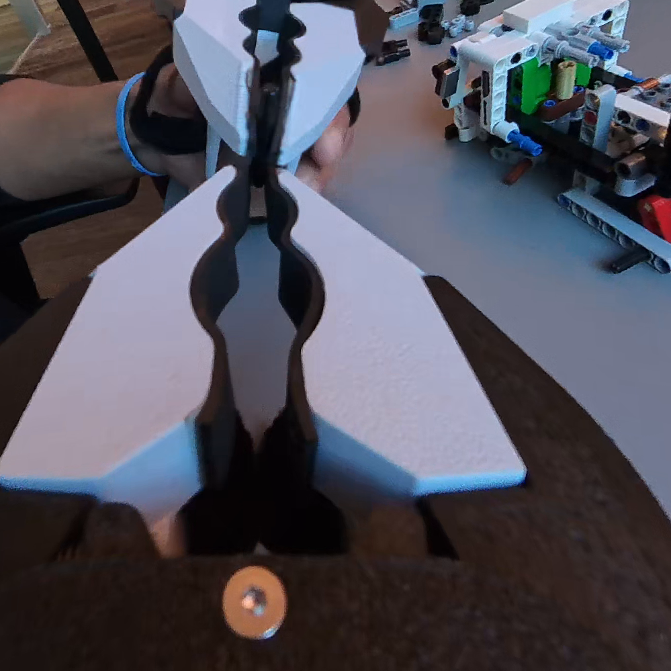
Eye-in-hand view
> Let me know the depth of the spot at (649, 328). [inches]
8.4in
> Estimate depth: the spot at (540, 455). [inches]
2.9in
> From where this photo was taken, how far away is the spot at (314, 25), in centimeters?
17.0cm
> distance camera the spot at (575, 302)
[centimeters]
22.5cm
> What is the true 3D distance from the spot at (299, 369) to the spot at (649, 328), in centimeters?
17.7cm
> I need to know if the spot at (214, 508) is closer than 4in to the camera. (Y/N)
N
